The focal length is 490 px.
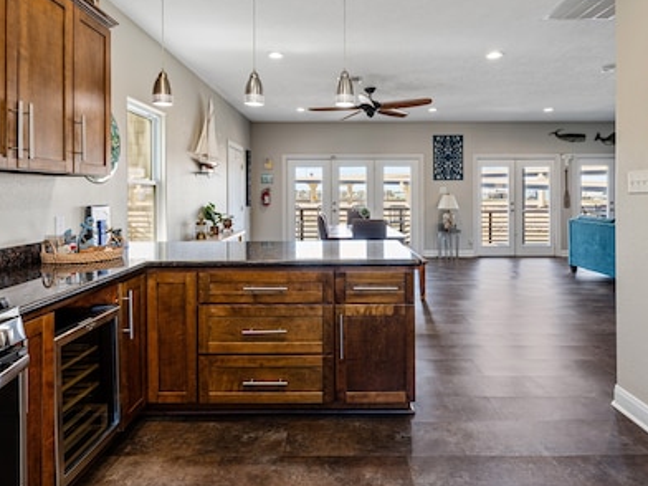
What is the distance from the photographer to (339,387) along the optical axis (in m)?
2.65

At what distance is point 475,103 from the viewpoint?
7008 millimetres

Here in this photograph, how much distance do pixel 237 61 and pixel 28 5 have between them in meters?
2.87

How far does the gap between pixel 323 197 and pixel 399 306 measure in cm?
656

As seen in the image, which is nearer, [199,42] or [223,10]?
[223,10]

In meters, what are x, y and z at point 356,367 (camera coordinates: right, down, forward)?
(0.18, 0.66, 2.64)

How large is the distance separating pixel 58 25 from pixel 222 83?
355 cm

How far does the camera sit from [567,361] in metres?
3.47

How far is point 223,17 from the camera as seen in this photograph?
11.9 feet

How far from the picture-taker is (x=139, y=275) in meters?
2.57

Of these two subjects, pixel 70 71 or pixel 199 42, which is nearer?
pixel 70 71

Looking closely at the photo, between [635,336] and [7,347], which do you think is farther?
[635,336]

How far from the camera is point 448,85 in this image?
589cm

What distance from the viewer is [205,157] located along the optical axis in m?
5.49

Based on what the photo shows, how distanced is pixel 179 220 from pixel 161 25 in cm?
190

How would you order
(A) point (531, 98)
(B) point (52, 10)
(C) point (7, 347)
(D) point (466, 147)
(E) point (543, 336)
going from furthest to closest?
(D) point (466, 147) > (A) point (531, 98) > (E) point (543, 336) > (B) point (52, 10) > (C) point (7, 347)

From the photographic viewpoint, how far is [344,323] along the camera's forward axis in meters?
2.60

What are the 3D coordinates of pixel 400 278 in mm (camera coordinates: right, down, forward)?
(411, 182, 2571)

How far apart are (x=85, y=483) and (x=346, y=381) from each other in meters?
1.25

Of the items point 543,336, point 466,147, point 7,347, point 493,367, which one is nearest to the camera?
point 7,347

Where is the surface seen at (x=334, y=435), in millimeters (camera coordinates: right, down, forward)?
(60, 954, 2503)

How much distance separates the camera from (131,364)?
2508mm

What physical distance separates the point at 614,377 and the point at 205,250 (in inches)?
108
